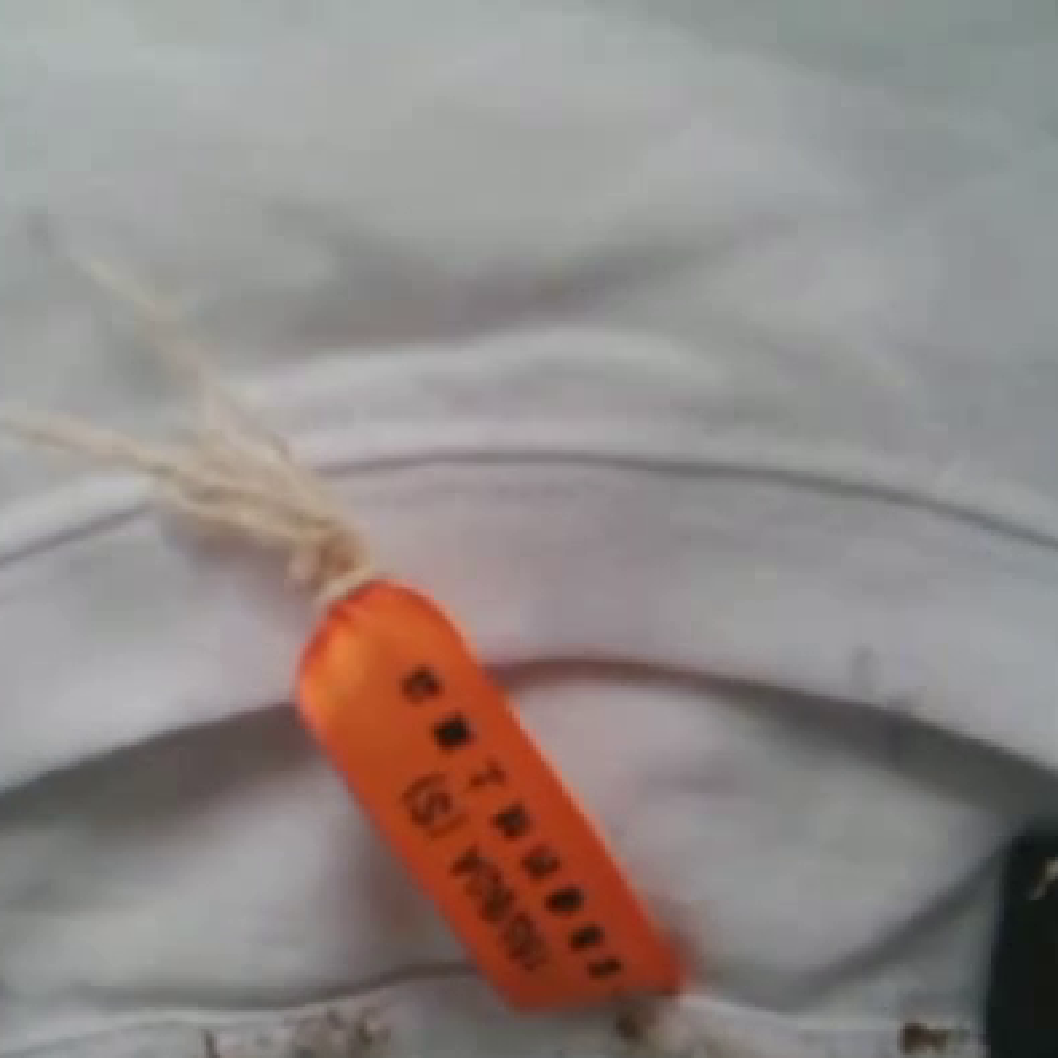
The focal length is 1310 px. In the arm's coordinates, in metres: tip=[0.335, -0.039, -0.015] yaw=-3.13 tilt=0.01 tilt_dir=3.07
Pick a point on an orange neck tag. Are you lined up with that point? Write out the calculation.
Orange neck tag: pixel (478, 807)
Spot straight below the gripper: (490, 935)
Error right in the picture ≈ -0.002 m
Error up in the picture ≈ 0.021 m
Picture right, in the arm's axes = (cos(yaw), sin(yaw)) = (cos(-3.13), sin(-3.13)) = (-1.000, -0.012)
Picture up, in the arm's axes = (-sin(yaw), cos(yaw)) = (0.012, -1.000)
Move = error right × picture right + error up × picture up = -0.002 × (-1.000, -0.012) + 0.021 × (0.012, -1.000) = (0.002, -0.021) m
New position = tip + move = (0.335, -0.039) + (0.002, -0.021) = (0.337, -0.060) m
Distance to move = √(0.002² + (-0.021)²) = 0.021 m
Lined up (within 0.02 m)? 0.021 ≥ 0.02, so no
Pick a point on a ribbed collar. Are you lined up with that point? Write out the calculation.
Ribbed collar: pixel (692, 550)
Spot straight below the gripper: (490, 935)
Error right in the picture ≈ 0.015 m
Error up in the picture ≈ 0.037 m
Picture right, in the arm's axes = (cos(yaw), sin(yaw)) = (cos(-3.13), sin(-3.13)) = (-1.000, -0.012)
Picture up, in the arm's axes = (-sin(yaw), cos(yaw)) = (0.012, -1.000)
Move = error right × picture right + error up × picture up = 0.015 × (-1.000, -0.012) + 0.037 × (0.012, -1.000) = (-0.015, -0.037) m
New position = tip + move = (0.335, -0.039) + (-0.015, -0.037) = (0.320, -0.076) m
Distance to move = √((-0.015)² + (-0.037)²) = 0.040 m
Lined up (within 0.02 m)? 0.040 ≥ 0.02, so no
